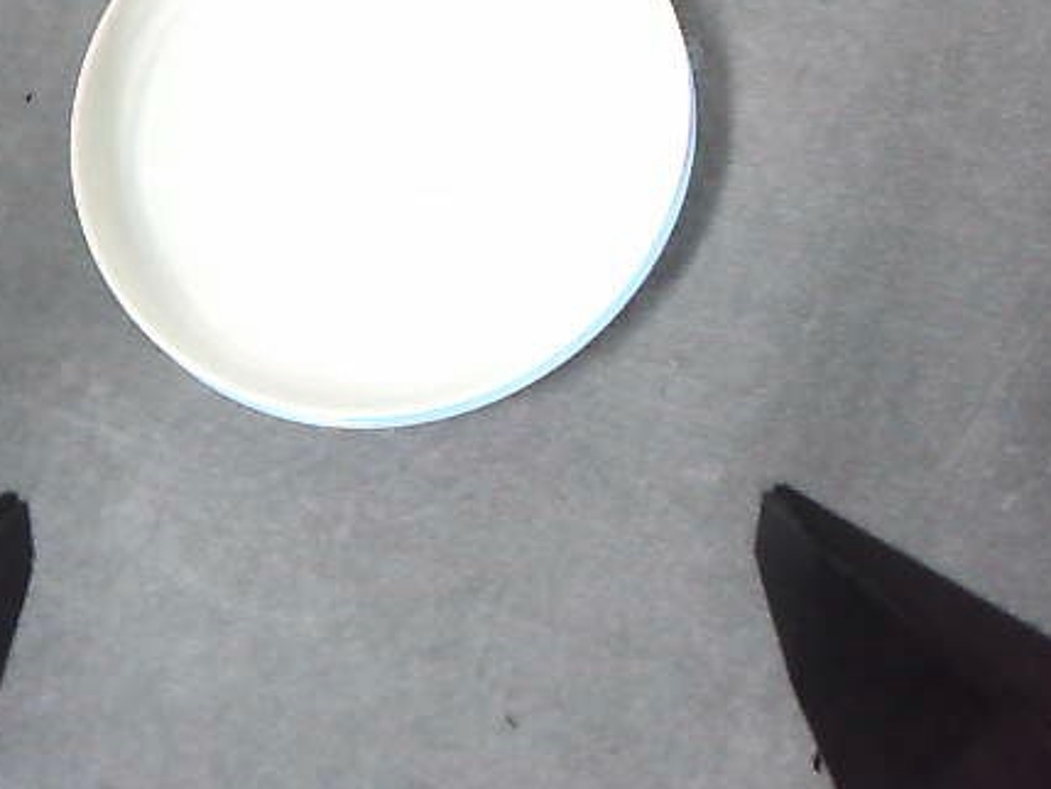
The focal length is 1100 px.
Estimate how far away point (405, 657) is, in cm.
32.7
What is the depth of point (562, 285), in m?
0.347
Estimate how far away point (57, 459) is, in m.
0.374
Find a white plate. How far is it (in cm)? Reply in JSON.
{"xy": [380, 121], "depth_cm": 38.4}
